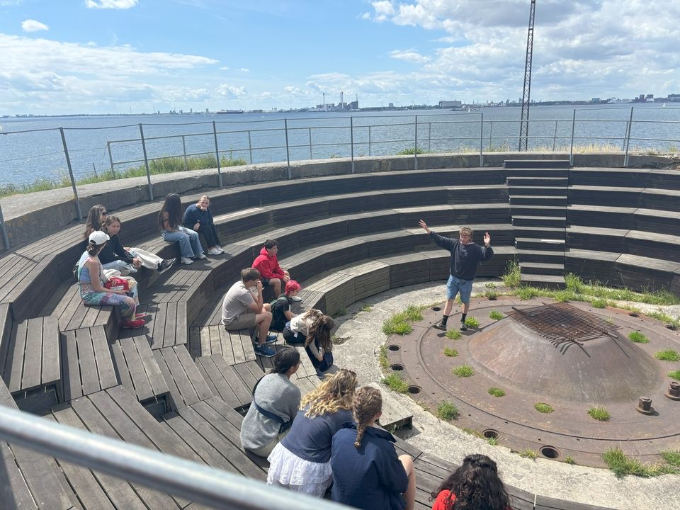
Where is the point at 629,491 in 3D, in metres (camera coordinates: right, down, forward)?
(2.97, 2.42, 4.95)

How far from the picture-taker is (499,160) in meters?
14.9

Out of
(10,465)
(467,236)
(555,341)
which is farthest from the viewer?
(467,236)

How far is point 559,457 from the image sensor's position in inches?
217

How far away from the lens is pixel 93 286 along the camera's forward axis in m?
6.25

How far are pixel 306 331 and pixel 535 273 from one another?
6415mm

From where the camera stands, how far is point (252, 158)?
14984mm

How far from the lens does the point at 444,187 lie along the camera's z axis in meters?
13.9

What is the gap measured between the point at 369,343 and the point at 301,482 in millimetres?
4963

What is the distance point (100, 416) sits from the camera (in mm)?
4223

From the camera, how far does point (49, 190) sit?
10.7 m

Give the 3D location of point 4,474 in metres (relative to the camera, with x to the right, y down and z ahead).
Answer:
(-0.89, 0.58, 1.28)

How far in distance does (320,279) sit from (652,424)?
6.21m

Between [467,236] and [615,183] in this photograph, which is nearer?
[467,236]

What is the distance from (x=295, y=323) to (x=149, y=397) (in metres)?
2.60

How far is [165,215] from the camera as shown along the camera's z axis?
353 inches

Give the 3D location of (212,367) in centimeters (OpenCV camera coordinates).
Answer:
(-159, 139, 599)

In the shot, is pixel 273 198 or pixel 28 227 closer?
pixel 28 227

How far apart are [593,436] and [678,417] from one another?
49.3 inches

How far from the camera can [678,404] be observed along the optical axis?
6.33 m

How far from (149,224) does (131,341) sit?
446 cm

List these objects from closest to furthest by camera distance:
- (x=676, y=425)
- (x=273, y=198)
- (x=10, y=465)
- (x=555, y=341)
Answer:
(x=10, y=465), (x=676, y=425), (x=555, y=341), (x=273, y=198)
